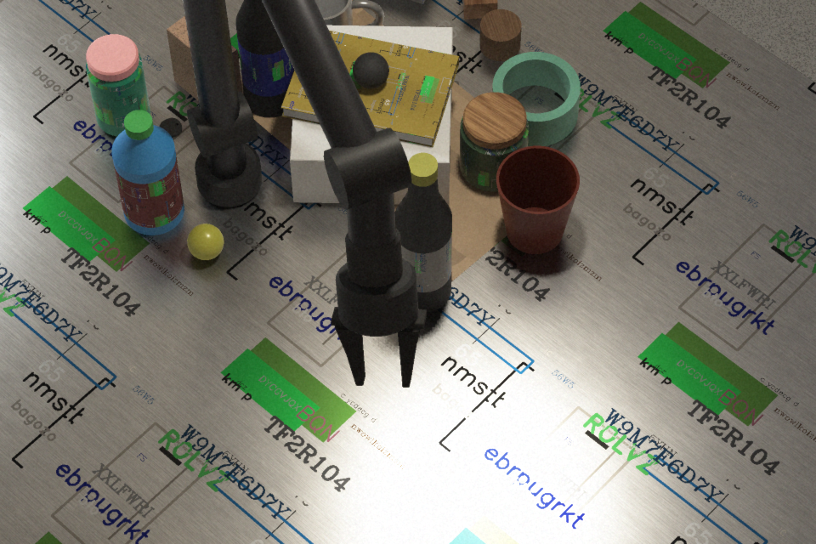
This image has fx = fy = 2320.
- Where along the depth axis is the bottle @ <427, 233>, counting from the camera?
- 7.8 ft
- Is the distance from the camera to the surface at <400, 166> greater than the distance to the cup @ <536, 196>? Return a boolean.
- False
- What's the camera depth reading for the jar @ <490, 137>?
- 8.2 ft
- How far apart are the cup @ <536, 196> and the jar @ <490, 137> in real space, point to point?
- 0.3 ft
- Depth to the surface at <405, 74>, please.
- 8.4 ft
- How far away does the surface at <122, 189> sit from the point where this was shot?
- 8.2 ft
- What's the z-distance of the surface at <116, 144> from the camera?
- 8.1 ft
